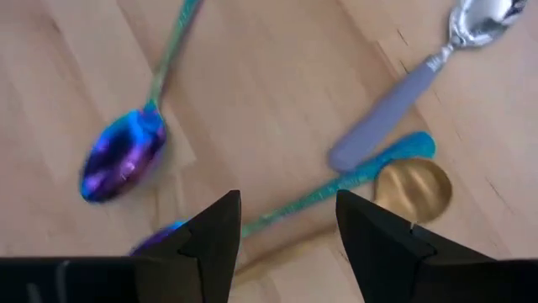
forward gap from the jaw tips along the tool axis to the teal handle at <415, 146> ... 6.4 cm.
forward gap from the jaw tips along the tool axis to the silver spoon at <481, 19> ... 8.9 cm.
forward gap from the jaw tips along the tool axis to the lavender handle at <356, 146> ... 6.4 cm.
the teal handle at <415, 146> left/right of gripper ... Right.
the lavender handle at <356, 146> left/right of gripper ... Right.
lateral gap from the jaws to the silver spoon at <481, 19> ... 12.0 cm right.
